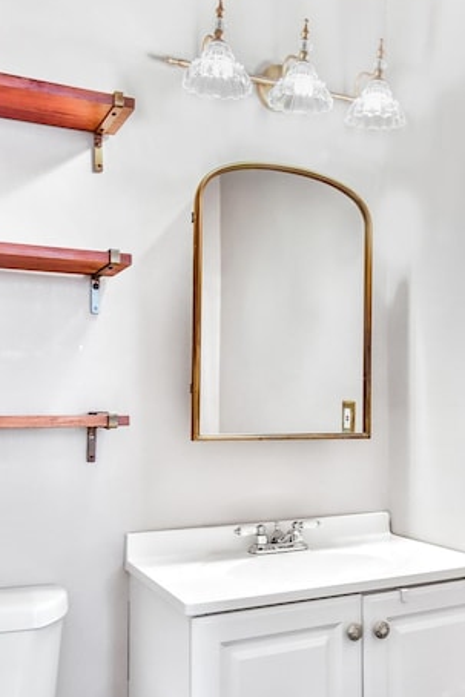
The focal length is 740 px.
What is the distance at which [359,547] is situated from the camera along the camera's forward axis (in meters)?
2.04

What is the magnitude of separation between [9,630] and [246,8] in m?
1.73

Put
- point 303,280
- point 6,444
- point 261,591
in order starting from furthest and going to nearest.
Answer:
1. point 303,280
2. point 6,444
3. point 261,591

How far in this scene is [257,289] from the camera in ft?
6.71

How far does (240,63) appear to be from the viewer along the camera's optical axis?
6.80ft

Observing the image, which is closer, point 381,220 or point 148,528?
point 148,528

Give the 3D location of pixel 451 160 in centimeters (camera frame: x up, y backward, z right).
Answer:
(50, -201, 60)

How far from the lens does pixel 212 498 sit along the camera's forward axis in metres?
1.99

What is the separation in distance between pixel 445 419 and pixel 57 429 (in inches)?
39.9

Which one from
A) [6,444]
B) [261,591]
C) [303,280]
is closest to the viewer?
[261,591]

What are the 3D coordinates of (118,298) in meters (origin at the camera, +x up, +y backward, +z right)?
(0.12, -1.92, -0.28)

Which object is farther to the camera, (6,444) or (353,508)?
(353,508)

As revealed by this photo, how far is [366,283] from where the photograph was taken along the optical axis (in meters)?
2.18

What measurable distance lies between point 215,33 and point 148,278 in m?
0.63

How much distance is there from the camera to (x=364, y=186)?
227cm

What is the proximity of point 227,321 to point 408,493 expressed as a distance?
736 mm

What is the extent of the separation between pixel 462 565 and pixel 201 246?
41.2 inches

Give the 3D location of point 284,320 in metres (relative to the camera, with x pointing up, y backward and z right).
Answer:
(0.07, -2.07, 0.15)

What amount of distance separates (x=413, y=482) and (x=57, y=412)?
1.01 meters

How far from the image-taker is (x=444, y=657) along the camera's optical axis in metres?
1.63

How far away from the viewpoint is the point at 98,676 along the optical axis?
1.80m

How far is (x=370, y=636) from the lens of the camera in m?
1.55

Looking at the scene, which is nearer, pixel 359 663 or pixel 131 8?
pixel 359 663
